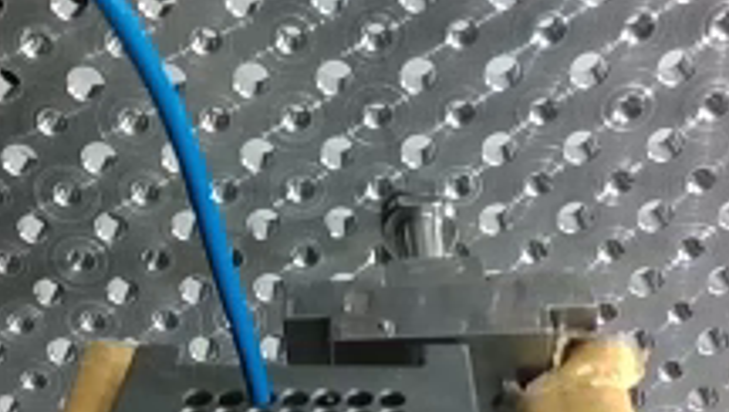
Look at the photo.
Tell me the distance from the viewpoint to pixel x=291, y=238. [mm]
264 millimeters
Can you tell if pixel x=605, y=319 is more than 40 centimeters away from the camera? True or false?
false
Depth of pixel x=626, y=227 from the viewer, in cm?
26.2 centimeters
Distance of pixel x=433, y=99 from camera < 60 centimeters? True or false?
true
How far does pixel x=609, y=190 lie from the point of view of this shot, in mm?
256 millimeters
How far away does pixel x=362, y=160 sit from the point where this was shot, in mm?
253 millimeters
